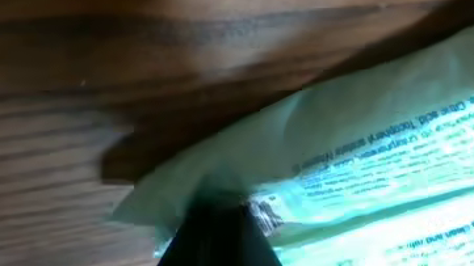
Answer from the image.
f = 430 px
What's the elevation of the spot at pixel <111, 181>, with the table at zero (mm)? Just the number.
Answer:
0
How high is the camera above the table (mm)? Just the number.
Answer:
65
